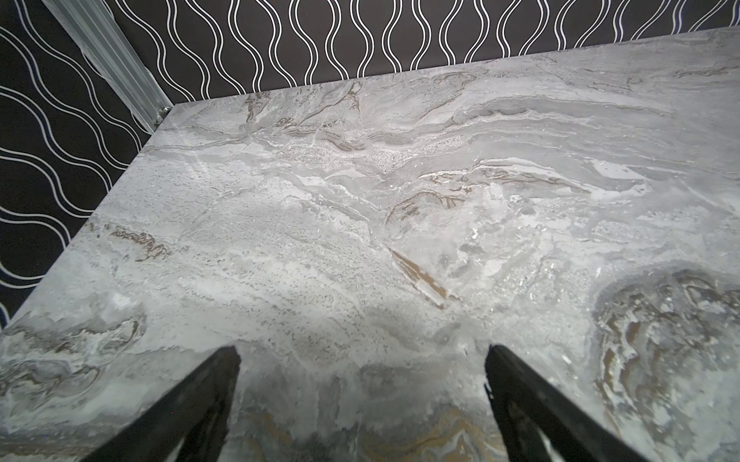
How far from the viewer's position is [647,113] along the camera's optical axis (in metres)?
0.250

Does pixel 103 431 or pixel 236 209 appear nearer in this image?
pixel 103 431

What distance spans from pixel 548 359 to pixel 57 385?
0.278 metres

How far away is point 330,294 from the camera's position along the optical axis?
0.558 feet

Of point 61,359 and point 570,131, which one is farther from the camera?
point 570,131

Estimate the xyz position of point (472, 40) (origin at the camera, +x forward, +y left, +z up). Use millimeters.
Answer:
(377, -159, 240)

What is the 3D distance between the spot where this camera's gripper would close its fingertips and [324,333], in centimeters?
6.7

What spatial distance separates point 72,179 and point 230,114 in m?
0.184

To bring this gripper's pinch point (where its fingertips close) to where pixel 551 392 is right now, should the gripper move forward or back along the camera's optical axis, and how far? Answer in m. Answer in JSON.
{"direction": "back", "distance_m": 0.026}

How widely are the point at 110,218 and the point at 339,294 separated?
0.758 ft

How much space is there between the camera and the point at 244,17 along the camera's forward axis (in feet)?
1.121

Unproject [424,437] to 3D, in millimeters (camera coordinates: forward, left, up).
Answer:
(122, -29, -97)

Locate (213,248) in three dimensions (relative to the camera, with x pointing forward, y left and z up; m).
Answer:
(0.203, 0.118, -0.023)

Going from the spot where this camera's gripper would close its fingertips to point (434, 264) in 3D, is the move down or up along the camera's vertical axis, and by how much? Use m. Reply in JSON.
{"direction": "up", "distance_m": 0.021}

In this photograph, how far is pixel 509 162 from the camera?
0.229 meters

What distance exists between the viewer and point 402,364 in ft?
0.463

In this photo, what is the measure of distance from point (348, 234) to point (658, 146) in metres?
0.275

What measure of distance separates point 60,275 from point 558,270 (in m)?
0.363

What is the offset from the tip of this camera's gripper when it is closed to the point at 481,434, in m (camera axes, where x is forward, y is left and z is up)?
(0.026, -0.056, -0.044)

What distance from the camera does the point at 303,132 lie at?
292mm

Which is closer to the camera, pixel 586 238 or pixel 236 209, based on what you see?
pixel 586 238

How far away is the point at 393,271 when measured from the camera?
0.176 m

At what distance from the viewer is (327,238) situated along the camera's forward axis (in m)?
0.198

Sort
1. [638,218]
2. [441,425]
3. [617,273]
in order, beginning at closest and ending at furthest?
[441,425]
[617,273]
[638,218]

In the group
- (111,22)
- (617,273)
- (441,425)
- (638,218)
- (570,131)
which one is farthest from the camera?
(111,22)

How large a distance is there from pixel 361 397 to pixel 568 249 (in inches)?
6.21

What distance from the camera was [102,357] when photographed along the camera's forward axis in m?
0.160
